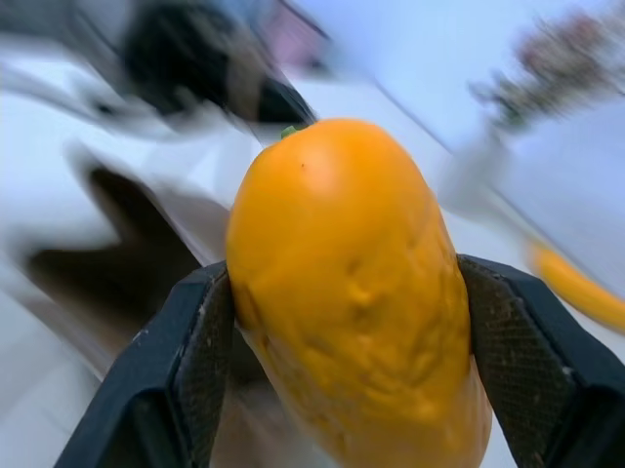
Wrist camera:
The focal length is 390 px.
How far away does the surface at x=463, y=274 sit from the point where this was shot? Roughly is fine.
I'd estimate 9 centimeters.

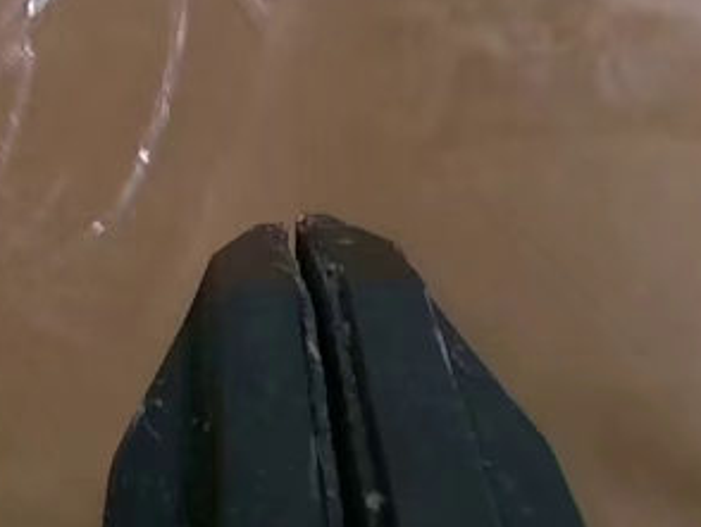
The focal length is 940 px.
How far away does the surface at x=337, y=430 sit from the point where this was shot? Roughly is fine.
I'd estimate 7 centimeters.

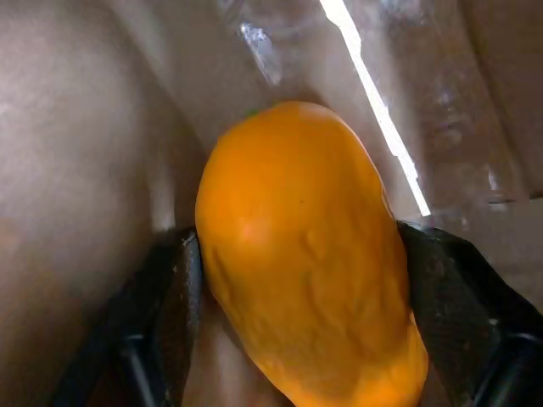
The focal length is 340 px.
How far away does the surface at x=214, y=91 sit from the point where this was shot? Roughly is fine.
I'd estimate 11 centimeters.

